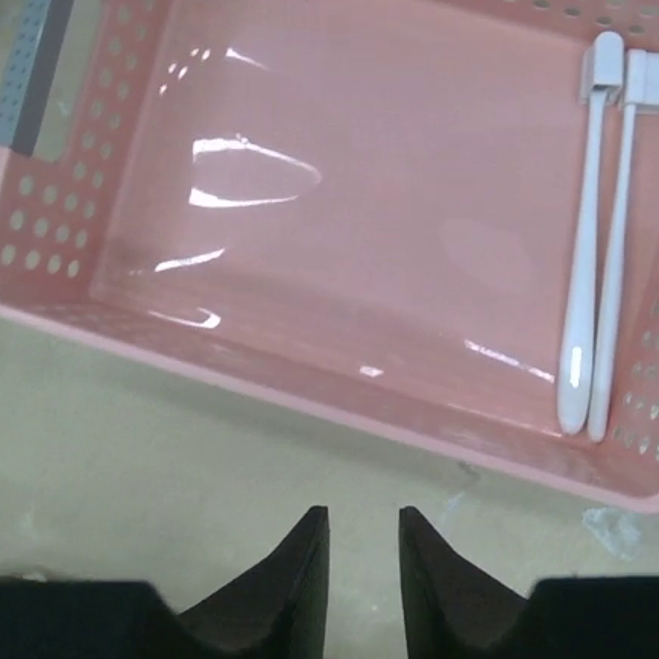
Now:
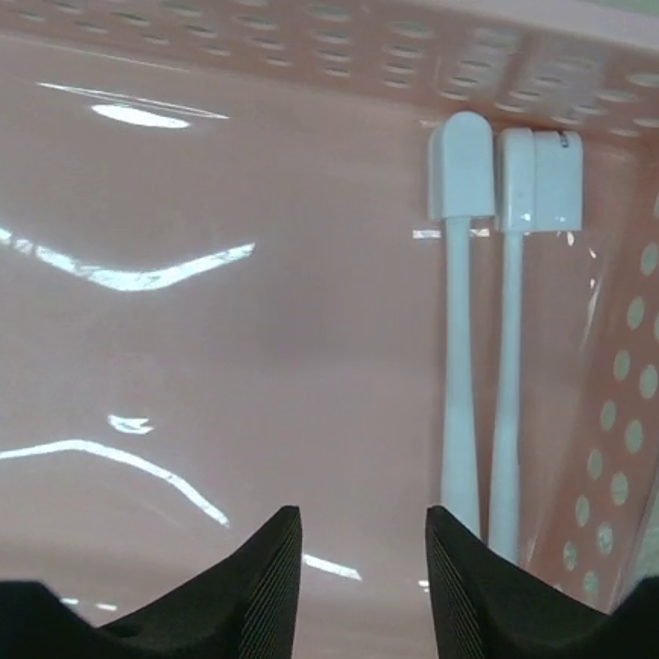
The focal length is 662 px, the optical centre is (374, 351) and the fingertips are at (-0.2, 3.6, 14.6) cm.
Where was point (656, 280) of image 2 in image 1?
out of view
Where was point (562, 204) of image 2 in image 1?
out of view
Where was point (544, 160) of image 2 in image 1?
[651, 65]
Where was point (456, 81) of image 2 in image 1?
[604, 16]
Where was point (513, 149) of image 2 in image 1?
[634, 59]
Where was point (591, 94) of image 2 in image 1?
out of view
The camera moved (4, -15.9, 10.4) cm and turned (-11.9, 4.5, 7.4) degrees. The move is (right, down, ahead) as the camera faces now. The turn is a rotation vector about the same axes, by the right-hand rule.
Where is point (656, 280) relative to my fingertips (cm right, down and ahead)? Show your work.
Same point in image 1: out of view, so can't triangulate
Depth by eye ≈ 17.2 cm
Right of the camera = (x - centre x) × depth / focal length = (656 - 374) × 17.2 / 662 = 7.3 cm
Down from the camera = (y - centre y) × depth / focal length = (280 - 351) × 17.2 / 662 = -1.8 cm
From the fingertips = (right, down, depth) - fingertips = (7.3, -1.8, 17.2) - (-0.2, 3.6, 14.6) = (7.5, -5.4, 2.6) cm
Would closing now pinch that exact spot? no
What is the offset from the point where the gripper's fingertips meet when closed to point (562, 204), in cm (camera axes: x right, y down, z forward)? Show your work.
Same point in image 1: out of view, so can't triangulate
Depth by eye ≈ 17.6 cm
Right of the camera = (x - centre x) × depth / focal length = (562 - 374) × 17.6 / 662 = 5.0 cm
Down from the camera = (y - centre y) × depth / focal length = (204 - 351) × 17.6 / 662 = -3.9 cm
From the fingertips = (right, down, depth) - fingertips = (5.0, -3.9, 17.6) - (-0.2, 3.6, 14.6) = (5.2, -7.5, 3.0) cm
Would closing now pinch that exact spot? no
